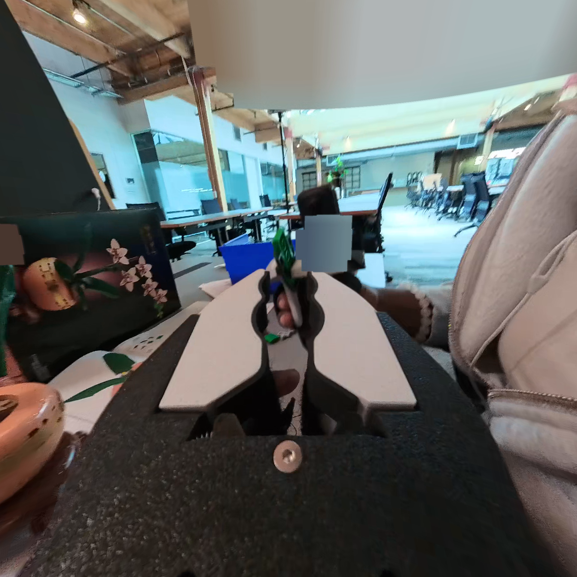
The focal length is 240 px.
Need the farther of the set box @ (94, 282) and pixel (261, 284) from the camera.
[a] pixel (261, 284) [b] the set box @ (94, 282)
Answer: b
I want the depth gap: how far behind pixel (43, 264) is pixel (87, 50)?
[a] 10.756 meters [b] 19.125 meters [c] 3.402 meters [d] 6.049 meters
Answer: c
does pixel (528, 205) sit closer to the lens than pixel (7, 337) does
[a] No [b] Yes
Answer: b
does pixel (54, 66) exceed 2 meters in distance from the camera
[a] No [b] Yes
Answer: b
